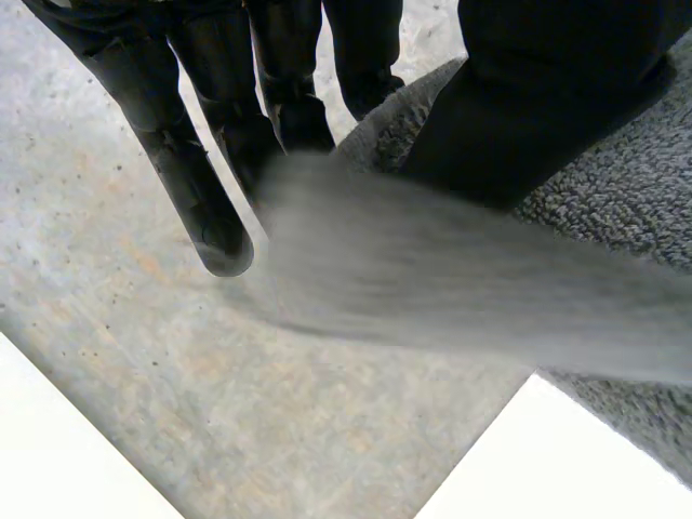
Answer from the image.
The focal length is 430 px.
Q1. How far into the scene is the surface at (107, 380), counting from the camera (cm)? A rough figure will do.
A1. ~65 cm

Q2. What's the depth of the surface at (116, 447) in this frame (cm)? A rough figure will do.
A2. ~64 cm

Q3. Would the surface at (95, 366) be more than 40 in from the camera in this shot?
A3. nope

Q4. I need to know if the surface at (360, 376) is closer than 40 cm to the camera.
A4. nope

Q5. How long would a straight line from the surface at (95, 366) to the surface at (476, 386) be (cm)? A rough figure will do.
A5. ~61 cm

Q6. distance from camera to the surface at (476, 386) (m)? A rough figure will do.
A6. ~0.72 m

